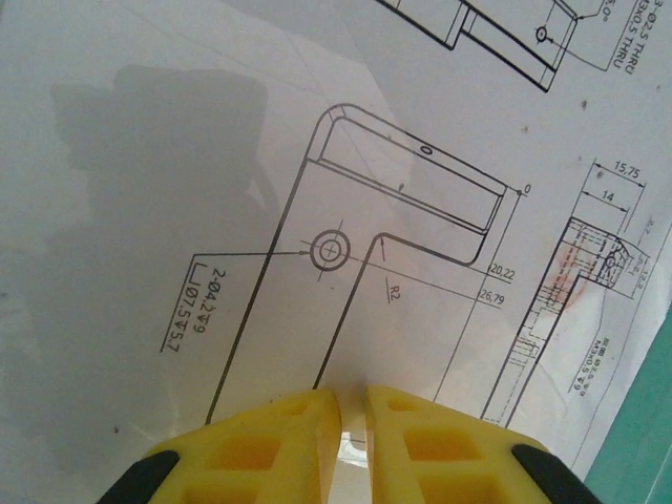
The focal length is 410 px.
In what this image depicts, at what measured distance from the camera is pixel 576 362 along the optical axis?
114 mm

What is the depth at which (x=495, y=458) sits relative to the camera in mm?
60

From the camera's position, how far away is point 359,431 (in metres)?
0.092

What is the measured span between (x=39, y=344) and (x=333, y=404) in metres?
0.054

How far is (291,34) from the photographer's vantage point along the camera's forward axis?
7.1 cm

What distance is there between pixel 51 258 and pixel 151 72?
0.108ft

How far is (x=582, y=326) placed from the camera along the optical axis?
111 millimetres

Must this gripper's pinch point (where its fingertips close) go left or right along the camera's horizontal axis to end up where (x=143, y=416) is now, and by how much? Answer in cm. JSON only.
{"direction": "left", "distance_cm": 3.6}

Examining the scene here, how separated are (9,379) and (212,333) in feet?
0.104

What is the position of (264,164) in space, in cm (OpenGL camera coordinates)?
(-1.3, 1.5, -7.2)

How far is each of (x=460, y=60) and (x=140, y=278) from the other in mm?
73

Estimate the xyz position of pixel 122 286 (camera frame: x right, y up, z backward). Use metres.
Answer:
(-0.035, -0.006, -0.067)

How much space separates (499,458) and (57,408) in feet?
0.234

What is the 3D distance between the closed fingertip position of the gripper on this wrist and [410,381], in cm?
1.6

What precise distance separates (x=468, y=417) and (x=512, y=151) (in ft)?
0.188

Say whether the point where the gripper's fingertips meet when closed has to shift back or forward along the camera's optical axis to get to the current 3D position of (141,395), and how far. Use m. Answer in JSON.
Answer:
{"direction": "back", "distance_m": 0.021}

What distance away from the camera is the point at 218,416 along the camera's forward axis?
79 millimetres

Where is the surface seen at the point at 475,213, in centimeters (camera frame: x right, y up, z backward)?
(3.1, 0.8, -9.1)

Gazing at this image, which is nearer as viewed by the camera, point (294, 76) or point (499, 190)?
point (294, 76)

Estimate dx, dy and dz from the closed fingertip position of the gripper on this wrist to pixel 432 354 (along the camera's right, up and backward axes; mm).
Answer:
(21, 11, -2)

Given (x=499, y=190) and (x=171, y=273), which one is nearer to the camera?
(x=171, y=273)

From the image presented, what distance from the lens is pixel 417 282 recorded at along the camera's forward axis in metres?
0.089

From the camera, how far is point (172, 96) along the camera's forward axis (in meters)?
0.064

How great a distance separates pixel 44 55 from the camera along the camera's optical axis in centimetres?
6.1

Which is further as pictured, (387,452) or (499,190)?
(499,190)
